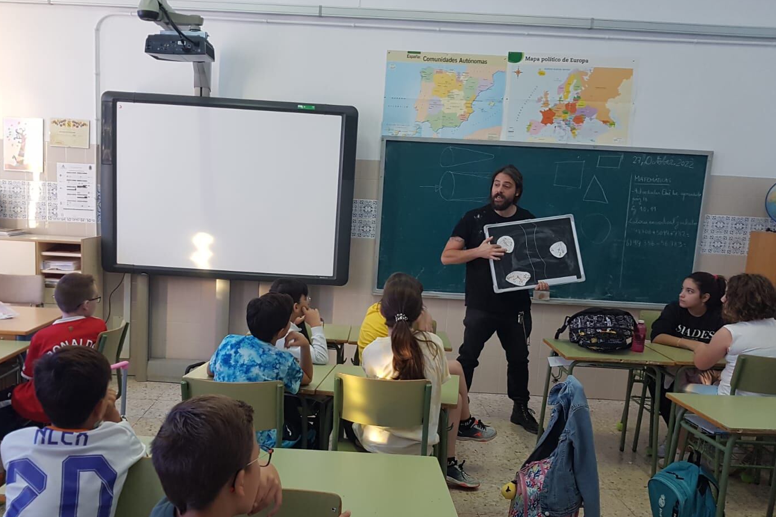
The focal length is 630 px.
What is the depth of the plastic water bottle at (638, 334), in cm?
368.8
